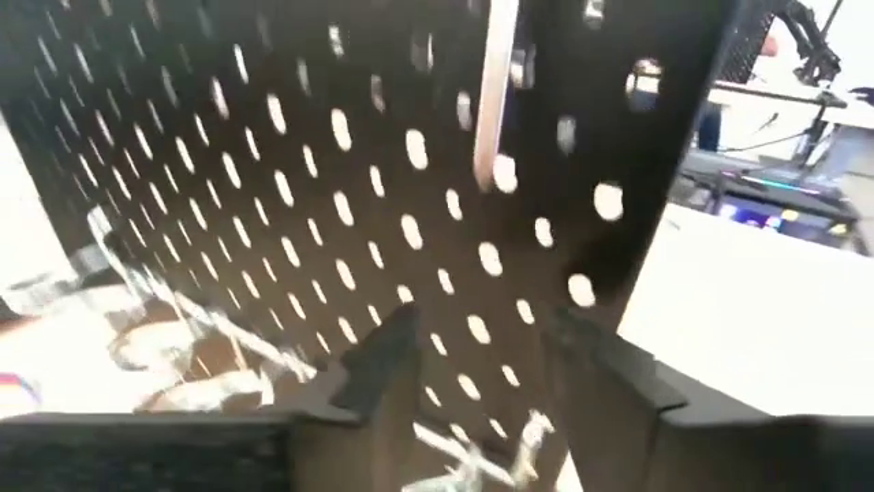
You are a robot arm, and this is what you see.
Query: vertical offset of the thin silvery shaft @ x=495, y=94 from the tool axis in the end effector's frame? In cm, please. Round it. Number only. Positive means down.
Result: -5
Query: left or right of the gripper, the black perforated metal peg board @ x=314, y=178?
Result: left
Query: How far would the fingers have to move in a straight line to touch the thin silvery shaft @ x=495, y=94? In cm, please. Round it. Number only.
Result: 5
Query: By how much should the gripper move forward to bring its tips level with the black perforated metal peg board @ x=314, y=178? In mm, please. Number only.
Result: 37
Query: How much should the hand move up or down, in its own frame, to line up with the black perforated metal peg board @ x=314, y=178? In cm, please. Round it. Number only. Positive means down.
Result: -3
